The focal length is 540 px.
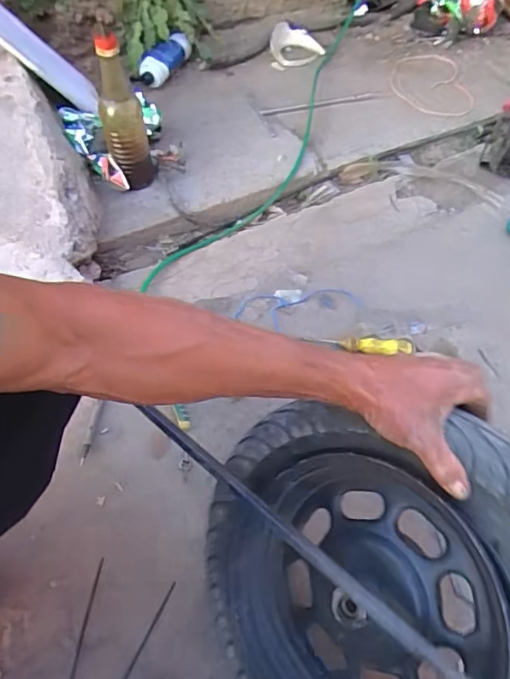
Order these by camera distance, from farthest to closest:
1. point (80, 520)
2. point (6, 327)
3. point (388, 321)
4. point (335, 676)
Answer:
point (388, 321) → point (80, 520) → point (335, 676) → point (6, 327)

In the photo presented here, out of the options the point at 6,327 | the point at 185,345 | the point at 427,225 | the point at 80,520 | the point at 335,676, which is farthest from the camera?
the point at 427,225

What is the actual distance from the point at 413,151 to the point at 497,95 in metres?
0.37

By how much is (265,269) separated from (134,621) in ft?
1.93

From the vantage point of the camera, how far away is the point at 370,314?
3.011ft

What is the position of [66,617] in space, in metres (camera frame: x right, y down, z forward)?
(-0.224, 0.330, 0.635)

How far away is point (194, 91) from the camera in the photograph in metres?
1.26

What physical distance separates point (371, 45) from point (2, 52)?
999mm

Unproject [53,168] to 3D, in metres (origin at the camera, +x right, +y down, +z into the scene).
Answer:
(-0.345, -0.292, 0.916)

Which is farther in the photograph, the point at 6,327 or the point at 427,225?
the point at 427,225

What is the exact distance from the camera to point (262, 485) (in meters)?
0.56

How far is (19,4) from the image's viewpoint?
1.19 metres

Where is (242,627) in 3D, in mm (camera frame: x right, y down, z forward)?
(-13, 309, 573)

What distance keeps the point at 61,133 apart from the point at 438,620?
3.285 ft

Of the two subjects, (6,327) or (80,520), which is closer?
(6,327)

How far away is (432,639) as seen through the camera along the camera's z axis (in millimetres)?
462

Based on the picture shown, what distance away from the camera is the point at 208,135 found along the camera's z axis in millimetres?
1170

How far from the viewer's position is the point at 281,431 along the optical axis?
1.779 feet

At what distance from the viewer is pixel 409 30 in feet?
5.11

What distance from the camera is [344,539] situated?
0.52 m

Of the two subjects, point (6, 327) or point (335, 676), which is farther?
point (335, 676)

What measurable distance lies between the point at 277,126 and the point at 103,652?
41.32 inches

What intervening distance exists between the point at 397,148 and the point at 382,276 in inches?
15.94
